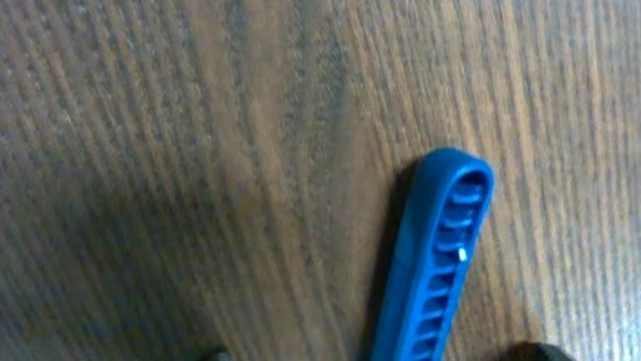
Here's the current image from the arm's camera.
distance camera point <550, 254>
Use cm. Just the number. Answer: 8.6
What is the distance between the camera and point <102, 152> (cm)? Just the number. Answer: 8.8
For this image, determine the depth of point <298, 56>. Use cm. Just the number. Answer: 8.0
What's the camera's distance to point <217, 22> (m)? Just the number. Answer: 0.080
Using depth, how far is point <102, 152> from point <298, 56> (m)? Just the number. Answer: 0.039
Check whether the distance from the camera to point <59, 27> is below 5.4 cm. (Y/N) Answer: N.
